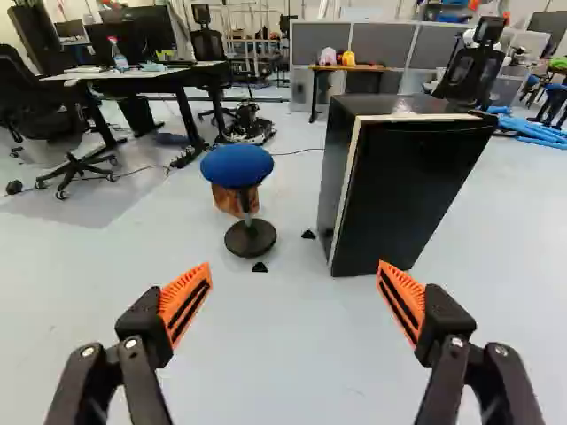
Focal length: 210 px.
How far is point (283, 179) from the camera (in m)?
1.912
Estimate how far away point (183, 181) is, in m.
1.865
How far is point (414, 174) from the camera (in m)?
0.763
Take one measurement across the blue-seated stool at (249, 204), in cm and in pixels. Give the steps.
Real span ≈ 58.8 cm
Edge pixels: (230, 145), (265, 252)
Apparent span = √((265 − 230)² + (252 − 145)²) = 113 px
